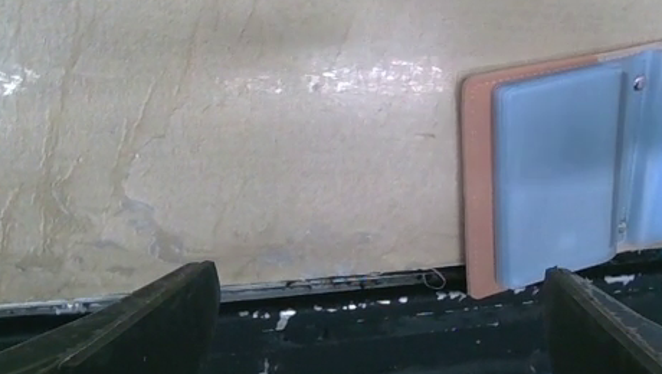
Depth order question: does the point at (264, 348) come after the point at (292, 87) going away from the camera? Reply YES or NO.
YES.
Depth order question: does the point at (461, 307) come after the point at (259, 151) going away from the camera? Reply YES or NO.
YES.
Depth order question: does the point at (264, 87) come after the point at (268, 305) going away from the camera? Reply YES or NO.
NO.
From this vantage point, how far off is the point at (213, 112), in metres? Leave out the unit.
0.218
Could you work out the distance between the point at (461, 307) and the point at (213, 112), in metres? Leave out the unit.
0.143
